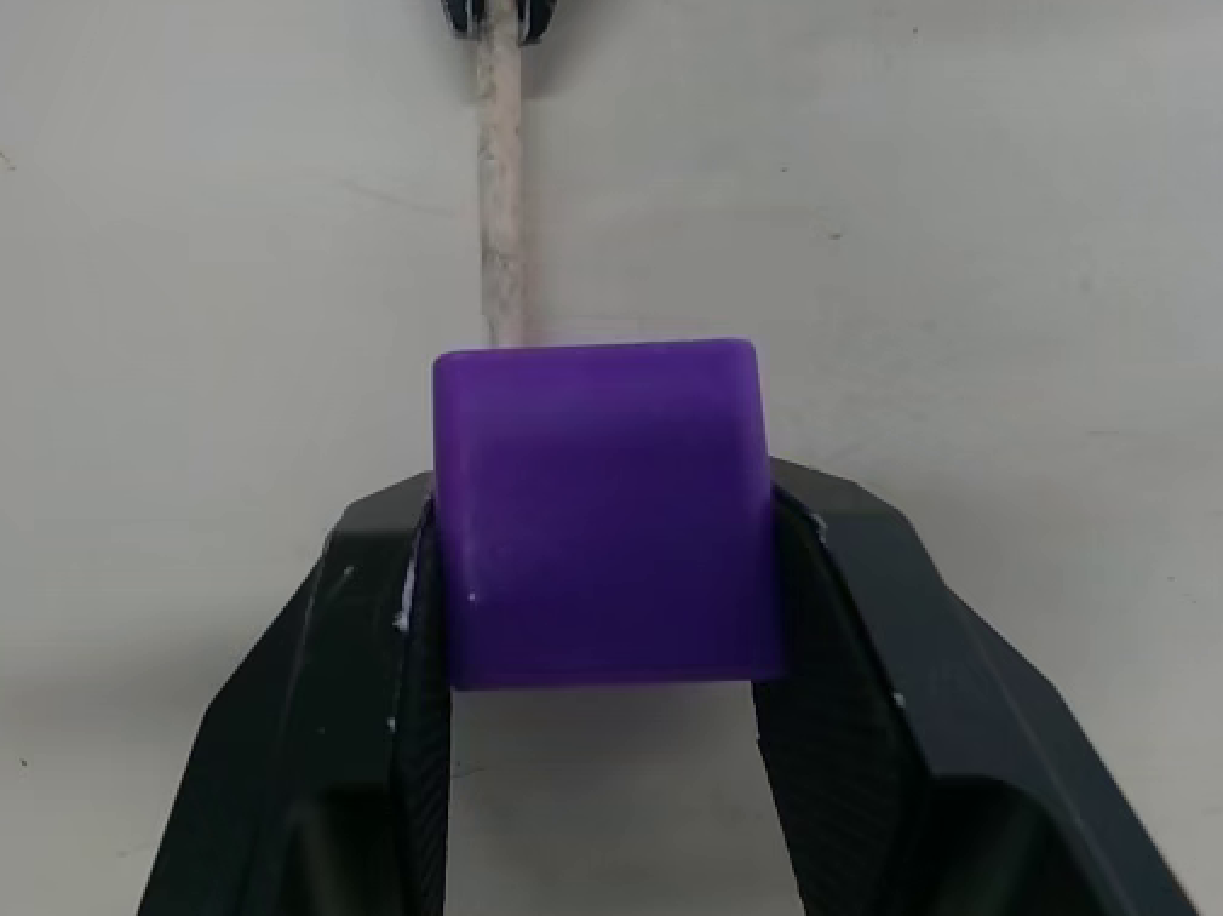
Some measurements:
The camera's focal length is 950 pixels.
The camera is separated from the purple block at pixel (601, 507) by 7.9 centimetres.
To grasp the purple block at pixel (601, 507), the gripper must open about 2.8 centimetres.
